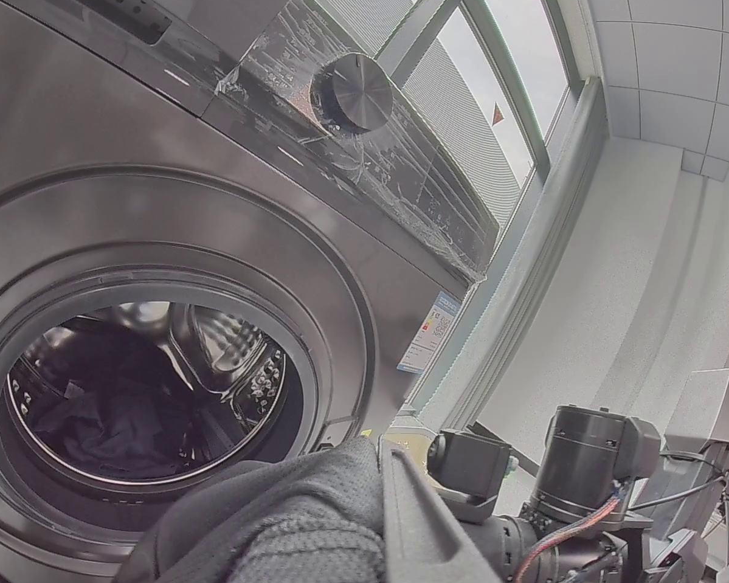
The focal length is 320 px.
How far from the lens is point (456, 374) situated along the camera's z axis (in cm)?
188.2

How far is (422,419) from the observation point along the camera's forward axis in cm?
193.7

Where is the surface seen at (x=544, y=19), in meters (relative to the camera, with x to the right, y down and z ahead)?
(1.150, -1.719, 1.418)

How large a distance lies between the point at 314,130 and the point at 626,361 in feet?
8.14

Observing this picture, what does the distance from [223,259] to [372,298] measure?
14.9 cm

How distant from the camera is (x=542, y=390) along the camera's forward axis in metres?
2.03

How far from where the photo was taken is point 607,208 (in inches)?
81.28

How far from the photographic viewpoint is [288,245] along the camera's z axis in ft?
0.79

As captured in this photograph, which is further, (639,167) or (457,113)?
(639,167)

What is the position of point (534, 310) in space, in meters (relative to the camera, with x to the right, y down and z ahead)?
(1.252, 0.151, 2.165)

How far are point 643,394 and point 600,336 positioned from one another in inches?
20.18

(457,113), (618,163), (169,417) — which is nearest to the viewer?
(169,417)

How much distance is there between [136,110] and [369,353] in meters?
0.30

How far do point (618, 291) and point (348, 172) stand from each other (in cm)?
248.2

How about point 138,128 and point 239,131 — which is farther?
point 239,131

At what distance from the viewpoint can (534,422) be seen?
6.532 ft

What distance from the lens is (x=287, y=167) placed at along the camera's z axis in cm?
20.8

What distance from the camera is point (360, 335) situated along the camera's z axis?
327 millimetres

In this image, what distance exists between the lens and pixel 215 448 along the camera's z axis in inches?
17.02

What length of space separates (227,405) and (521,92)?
1951mm

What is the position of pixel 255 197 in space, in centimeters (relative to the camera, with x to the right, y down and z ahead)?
(-7.6, -6.5, 20.7)

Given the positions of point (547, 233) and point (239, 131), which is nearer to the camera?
point (239, 131)

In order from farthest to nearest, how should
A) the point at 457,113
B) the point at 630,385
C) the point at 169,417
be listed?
the point at 630,385 > the point at 457,113 > the point at 169,417
